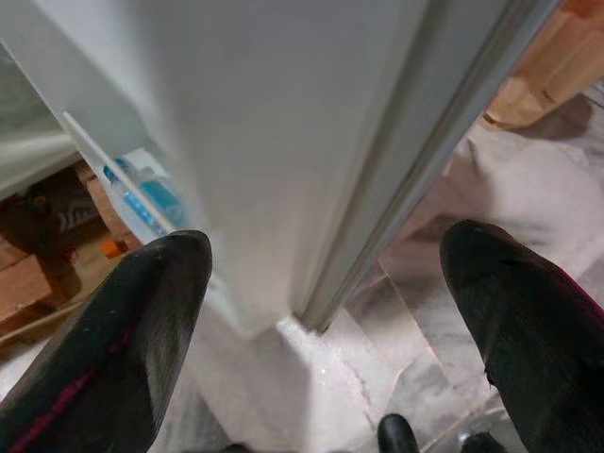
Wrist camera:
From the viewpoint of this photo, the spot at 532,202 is 98 cm away.
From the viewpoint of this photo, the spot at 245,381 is 72 cm away.
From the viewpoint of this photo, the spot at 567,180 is 103 cm away.
